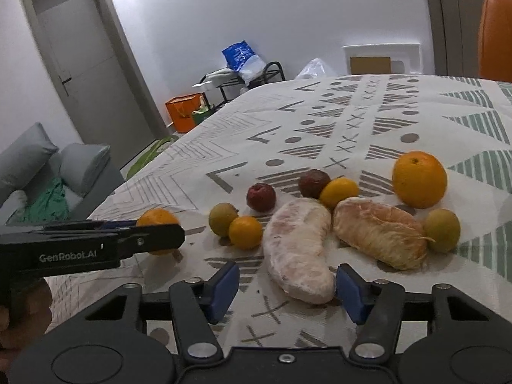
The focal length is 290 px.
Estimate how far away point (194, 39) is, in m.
1.900
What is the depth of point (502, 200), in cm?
16.8
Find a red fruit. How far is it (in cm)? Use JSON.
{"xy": [260, 197], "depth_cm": 23.1}
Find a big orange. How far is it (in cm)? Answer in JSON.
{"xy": [419, 179], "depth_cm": 17.8}
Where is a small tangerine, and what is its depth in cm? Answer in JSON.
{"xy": [245, 232], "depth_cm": 19.9}
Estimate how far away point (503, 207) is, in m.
0.163
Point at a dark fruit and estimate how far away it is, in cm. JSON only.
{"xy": [313, 183], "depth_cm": 22.0}
